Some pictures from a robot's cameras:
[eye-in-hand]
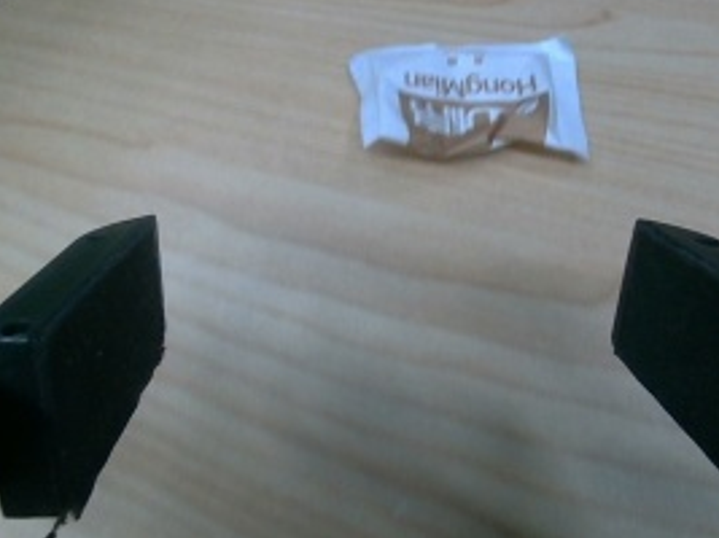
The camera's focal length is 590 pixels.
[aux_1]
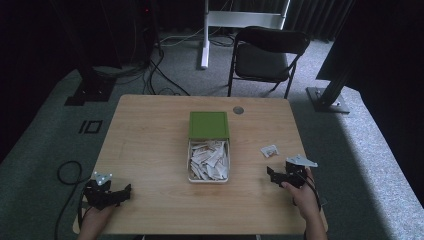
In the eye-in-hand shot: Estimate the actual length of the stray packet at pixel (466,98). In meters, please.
0.062
